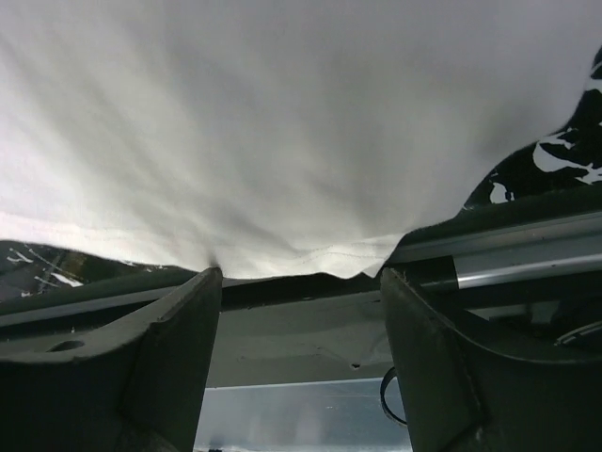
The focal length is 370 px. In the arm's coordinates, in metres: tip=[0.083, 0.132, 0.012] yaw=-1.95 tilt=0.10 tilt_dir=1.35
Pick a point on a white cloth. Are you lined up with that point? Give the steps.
White cloth: at (260, 138)
Going straight down, the gripper lands at: (301, 268)
Gap right in the image ≈ -0.010 m
Gap up in the image ≈ 0.065 m
Image right, in the arm's axes = (cos(yaw), sin(yaw)) = (cos(-1.95), sin(-1.95)) = (-0.370, -0.929)
Image up, in the arm's axes = (-sin(yaw), cos(yaw)) = (0.929, -0.370)
Move = gap right × image right + gap up × image up = -0.010 × (-0.370, -0.929) + 0.065 × (0.929, -0.370) = (0.064, -0.015) m
Target = tip + move = (0.083, 0.132) + (0.064, -0.015) = (0.147, 0.117) m
Length of the move = √(0.064² + (-0.015)²) = 0.066 m
Lined up (within 0.02 m)? 0.066 ≥ 0.02, so no
